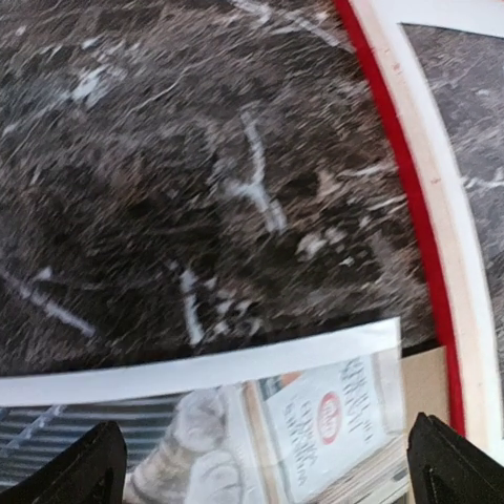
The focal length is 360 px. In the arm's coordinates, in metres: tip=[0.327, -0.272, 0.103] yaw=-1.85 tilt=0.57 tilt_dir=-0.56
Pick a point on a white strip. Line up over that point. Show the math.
White strip: at (228, 368)
Spot straight below the gripper: (239, 383)
Error right in the image ≈ -0.005 m
Error up in the image ≈ 0.008 m
Image right, in the arm's axes = (cos(yaw), sin(yaw)) = (cos(-1.85), sin(-1.85)) = (-0.276, -0.961)
Image up, in the arm's axes = (-sin(yaw), cos(yaw)) = (0.961, -0.276)
Move = error right × image right + error up × image up = -0.005 × (-0.276, -0.961) + 0.008 × (0.961, -0.276) = (0.009, 0.003) m
New position = tip + move = (0.327, -0.272) + (0.009, 0.003) = (0.336, -0.269) m
Length of the move = √(0.009² + 0.003²) = 0.009 m
Lined up already (within 0.02 m)? 0.009 < 0.02, so yes
